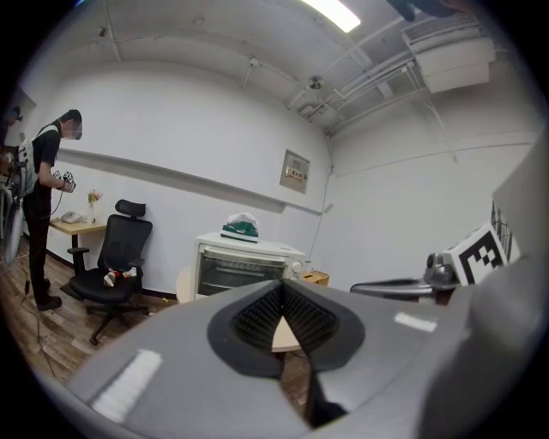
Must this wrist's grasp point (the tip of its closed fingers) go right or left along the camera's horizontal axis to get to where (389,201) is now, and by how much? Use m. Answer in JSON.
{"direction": "right", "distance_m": 1.277}

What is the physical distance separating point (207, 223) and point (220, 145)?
0.88 m

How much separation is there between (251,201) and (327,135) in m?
1.91

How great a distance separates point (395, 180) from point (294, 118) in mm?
1679

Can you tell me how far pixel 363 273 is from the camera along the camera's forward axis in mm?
1295

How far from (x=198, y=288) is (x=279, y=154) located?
1.67m

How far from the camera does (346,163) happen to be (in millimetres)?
1811

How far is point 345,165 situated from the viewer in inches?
71.75

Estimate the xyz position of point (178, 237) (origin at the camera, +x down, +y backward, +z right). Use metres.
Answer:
(0.211, -1.181, -1.045)

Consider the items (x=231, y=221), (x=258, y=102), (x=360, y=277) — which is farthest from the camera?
(x=258, y=102)

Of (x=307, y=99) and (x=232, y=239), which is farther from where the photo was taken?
(x=307, y=99)

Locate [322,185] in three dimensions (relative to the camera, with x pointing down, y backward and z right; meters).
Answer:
(-0.531, -1.996, 0.749)

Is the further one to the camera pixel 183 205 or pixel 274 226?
pixel 274 226

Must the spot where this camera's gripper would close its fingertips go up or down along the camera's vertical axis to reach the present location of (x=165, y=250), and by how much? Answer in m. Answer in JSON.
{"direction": "down", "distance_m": 0.294}

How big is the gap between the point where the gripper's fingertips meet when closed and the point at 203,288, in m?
0.48

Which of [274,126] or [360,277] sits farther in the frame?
[274,126]

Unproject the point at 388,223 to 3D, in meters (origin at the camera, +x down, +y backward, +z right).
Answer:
(0.057, -1.172, 1.233)

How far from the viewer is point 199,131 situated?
1.14 meters

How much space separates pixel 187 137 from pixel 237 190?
0.82 m

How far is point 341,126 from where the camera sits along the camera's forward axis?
1.83 metres

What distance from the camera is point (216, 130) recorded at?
4.017 feet

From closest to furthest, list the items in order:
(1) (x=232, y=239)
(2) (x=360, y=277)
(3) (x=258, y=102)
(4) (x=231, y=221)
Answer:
(1) (x=232, y=239)
(4) (x=231, y=221)
(2) (x=360, y=277)
(3) (x=258, y=102)

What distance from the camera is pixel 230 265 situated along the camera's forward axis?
2.115 feet

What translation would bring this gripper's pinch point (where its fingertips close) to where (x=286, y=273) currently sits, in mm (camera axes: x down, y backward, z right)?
(160, -360, 31)

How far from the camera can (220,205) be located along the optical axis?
1.40 metres

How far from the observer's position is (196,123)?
1112 mm

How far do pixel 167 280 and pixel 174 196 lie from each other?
0.94 meters
